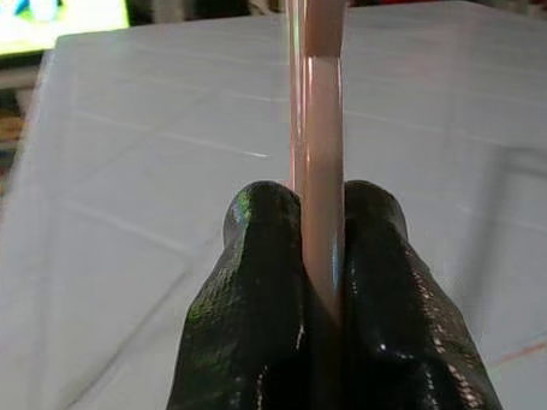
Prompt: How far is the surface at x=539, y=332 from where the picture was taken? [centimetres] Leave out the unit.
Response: 19.7

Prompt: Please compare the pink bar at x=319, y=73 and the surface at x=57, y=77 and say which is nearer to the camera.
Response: pink bar at x=319, y=73

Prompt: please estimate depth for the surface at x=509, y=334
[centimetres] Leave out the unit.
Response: 19.8

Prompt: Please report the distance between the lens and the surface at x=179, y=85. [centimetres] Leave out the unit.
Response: 47.2

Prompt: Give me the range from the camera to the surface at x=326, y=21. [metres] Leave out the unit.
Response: 0.076

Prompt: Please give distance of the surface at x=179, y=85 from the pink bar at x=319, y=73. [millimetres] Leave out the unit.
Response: 418

